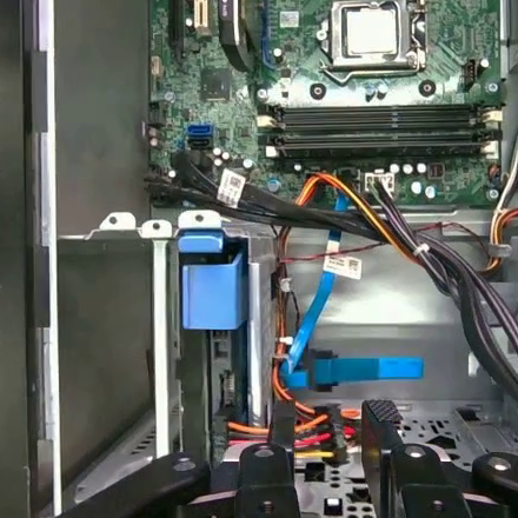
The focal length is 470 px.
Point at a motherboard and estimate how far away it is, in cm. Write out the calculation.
Pixel: (349, 65)
Edges: (151, 74), (500, 80)
Span in pixels = sqrt((500 - 151)^2 + (80 - 74)^2) = 349 px
True span ≈ 24.3 cm
Distance = focal length * true span / span in pixels = 470 * 24.3 / 349 = 32.7 cm
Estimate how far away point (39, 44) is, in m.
0.182
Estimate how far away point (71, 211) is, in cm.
23.5
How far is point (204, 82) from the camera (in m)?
0.330
